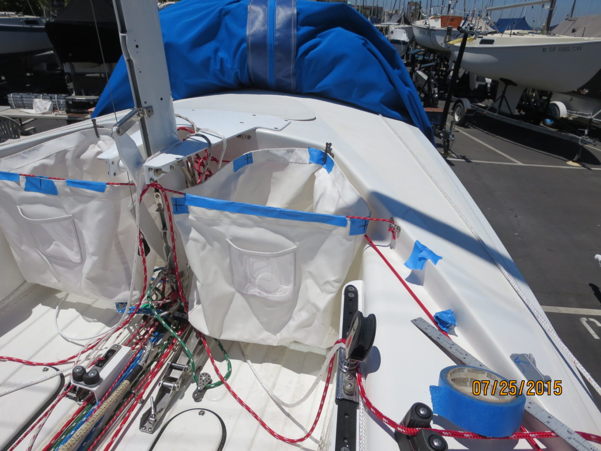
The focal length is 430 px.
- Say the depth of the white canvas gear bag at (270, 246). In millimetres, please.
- 901 millimetres
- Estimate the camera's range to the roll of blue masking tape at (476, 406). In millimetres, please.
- 541 millimetres
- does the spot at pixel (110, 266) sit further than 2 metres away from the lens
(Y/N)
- N
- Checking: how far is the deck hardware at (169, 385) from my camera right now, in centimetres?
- 100.0 centimetres
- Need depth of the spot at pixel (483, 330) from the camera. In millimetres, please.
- 707 millimetres
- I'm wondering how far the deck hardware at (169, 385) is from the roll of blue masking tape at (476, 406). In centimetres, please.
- 70.9 centimetres
